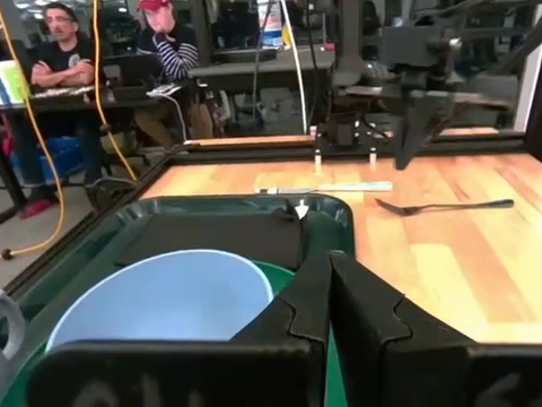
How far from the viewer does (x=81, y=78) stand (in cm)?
230.7

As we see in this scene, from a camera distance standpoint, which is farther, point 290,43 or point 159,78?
point 159,78

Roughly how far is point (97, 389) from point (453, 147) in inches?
30.68

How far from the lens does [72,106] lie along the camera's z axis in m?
1.933

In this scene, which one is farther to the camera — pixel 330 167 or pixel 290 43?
pixel 290 43

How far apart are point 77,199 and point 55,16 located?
1.209 m

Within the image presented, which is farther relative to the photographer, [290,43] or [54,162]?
[54,162]

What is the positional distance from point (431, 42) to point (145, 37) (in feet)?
7.065

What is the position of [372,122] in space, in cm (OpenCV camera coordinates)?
(20.4, -16.3, 72.7)

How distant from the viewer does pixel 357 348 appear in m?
0.080

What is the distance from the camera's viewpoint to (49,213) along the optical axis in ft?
8.452

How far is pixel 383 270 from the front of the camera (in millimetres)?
414

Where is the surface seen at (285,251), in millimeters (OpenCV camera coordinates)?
(18, 60, 456)

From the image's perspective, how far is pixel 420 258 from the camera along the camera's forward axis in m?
0.429

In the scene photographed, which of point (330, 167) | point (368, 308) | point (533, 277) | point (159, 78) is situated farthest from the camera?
point (159, 78)

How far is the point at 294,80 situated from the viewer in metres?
1.028

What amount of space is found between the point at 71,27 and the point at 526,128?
2784 millimetres

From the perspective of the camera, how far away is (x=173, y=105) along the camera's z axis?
1.978 metres

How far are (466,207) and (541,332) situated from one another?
0.240 metres

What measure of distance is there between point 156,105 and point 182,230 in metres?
1.532

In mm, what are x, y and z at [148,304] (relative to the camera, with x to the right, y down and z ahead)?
(-106, 88, 323)

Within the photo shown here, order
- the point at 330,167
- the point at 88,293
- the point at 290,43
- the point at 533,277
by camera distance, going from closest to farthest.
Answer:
the point at 88,293 → the point at 533,277 → the point at 330,167 → the point at 290,43

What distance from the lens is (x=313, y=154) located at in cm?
75.1
